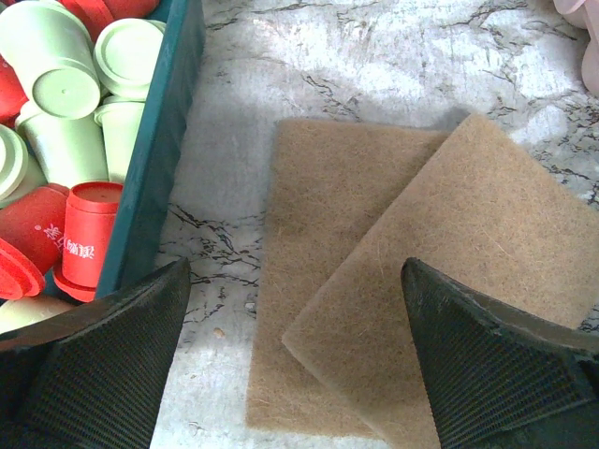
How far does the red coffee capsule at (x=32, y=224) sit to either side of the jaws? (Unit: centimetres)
Best guess: 9.3 centimetres to the left.
